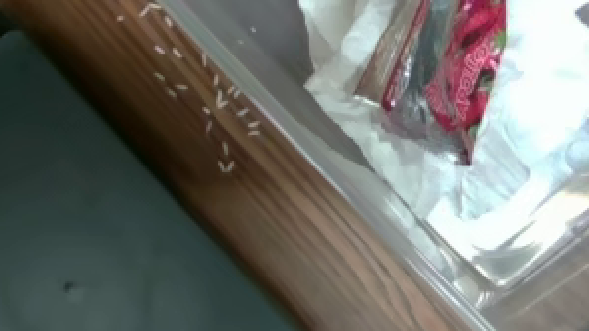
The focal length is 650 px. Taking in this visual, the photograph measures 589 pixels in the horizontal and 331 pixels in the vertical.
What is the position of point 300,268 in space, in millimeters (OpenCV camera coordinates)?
(3, 57, 351)

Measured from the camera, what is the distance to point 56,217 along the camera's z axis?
1.168 feet

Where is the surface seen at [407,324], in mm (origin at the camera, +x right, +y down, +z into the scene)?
(62, 87, 349)

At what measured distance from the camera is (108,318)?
0.359m

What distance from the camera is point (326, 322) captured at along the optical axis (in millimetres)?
353

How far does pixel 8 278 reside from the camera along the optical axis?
0.362 meters

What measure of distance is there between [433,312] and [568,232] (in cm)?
8.2

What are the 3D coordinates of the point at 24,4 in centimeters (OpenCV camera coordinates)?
(-14.4, -8.5, 34.8)

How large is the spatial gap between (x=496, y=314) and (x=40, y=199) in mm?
256

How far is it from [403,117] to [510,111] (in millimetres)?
74

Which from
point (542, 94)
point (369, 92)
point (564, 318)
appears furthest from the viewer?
point (564, 318)

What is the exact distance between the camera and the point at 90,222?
355 mm

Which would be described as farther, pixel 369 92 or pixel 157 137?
pixel 157 137

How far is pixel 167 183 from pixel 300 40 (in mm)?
105

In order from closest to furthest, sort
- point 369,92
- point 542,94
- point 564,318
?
point 369,92
point 542,94
point 564,318

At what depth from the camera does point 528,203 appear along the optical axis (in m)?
0.327

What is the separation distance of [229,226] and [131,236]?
54 millimetres

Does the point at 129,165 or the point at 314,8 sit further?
the point at 129,165

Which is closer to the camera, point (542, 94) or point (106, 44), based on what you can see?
point (542, 94)

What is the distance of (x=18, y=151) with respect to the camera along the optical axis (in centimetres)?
35.4

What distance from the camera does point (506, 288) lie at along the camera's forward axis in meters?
0.339

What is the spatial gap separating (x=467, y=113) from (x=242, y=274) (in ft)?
0.486

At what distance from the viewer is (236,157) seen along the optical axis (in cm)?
34.7
